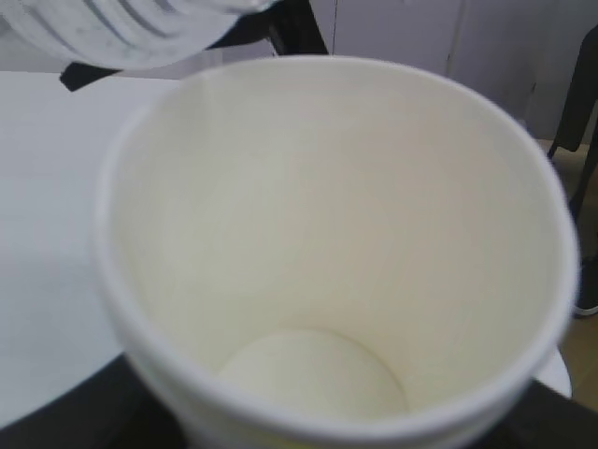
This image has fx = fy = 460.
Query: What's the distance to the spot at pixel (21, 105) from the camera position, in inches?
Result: 19.8 inches.
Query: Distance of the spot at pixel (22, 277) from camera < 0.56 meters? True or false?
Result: True.
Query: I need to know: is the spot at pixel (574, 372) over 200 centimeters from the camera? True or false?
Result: False.
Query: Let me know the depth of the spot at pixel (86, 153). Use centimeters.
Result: 42.8 centimeters.
